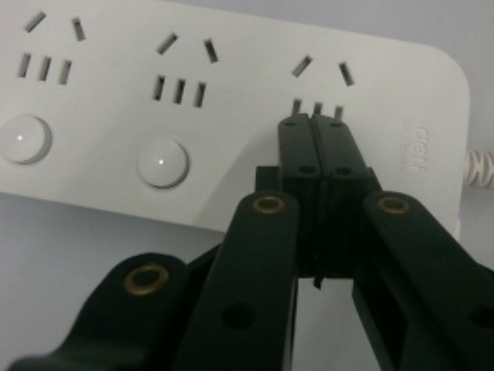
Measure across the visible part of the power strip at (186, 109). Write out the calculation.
Actual size ≈ 6.7 cm
Edges: (168, 221), (203, 9)
Size in pixels = √((203 − 168)² + (221 − 9)²) = 215 px
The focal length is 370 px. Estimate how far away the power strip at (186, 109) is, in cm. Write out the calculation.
Depth = focal length × actual size ÷ size in pixels = 370 × 6.7 ÷ 215 = 11.5 cm
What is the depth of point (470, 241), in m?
0.14
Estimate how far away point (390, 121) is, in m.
0.11
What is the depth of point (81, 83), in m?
0.11
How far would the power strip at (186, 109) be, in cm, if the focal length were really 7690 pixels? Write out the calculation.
Depth = focal length × actual size ÷ size in pixels = 7690 × 6.7 ÷ 215 = 239.6 cm
